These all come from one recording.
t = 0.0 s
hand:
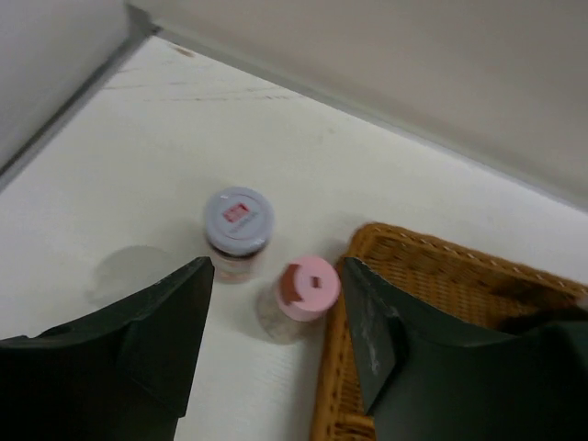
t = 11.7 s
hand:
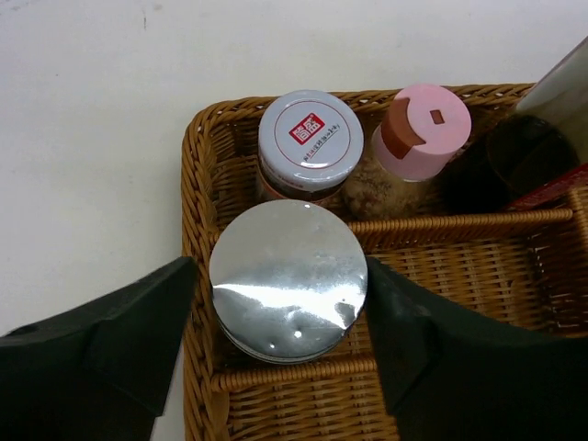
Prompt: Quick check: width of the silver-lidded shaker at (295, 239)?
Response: ~5.5 cm

